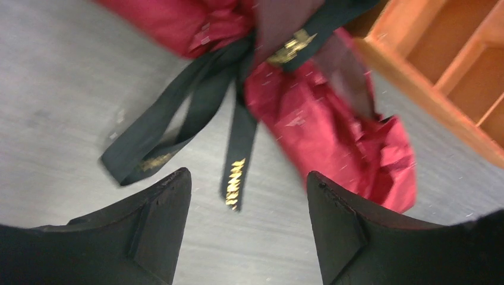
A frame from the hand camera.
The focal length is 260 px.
Please check if the fingers are aligned to the black ribbon at (x=137, y=154) within 5cm. Reply YES or NO.
Answer:
NO
From the fingertips, how far forward (along the gripper axis) is the black ribbon at (x=137, y=154)? Tell me briefly.
Answer:
3.8cm from the fingertips.
